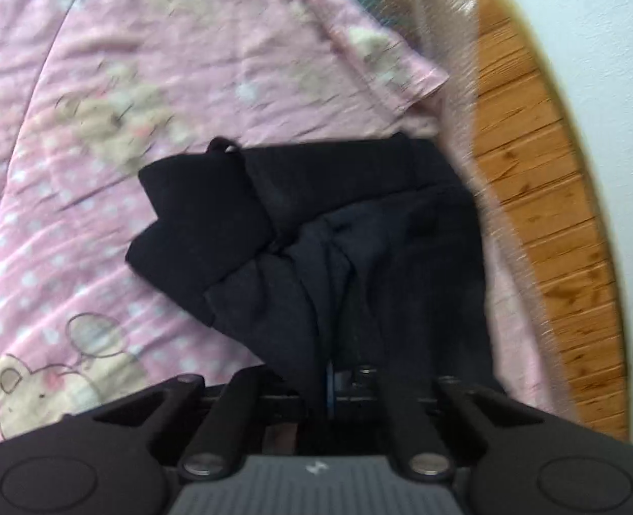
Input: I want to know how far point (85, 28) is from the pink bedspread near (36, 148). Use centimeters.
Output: That's roughly 8 centimeters.
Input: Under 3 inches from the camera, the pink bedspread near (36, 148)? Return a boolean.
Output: False
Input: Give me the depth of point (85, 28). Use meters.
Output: The depth is 0.13 meters.
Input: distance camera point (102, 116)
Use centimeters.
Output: 13 centimeters, roughly.
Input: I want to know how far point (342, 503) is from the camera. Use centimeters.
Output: The depth is 5 centimeters.
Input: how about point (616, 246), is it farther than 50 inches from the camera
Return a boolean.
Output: False
